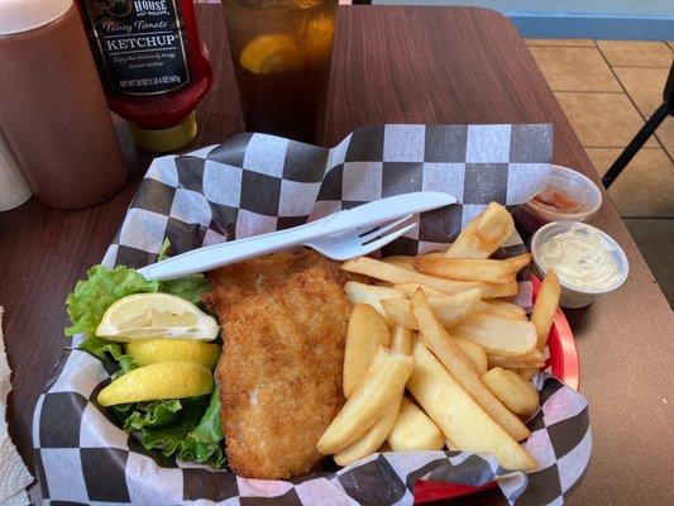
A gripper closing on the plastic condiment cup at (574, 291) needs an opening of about 5.5 centimetres.
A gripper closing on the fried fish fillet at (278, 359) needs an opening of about 6.2 centimetres.
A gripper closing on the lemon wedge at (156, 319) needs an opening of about 2.2 centimetres.
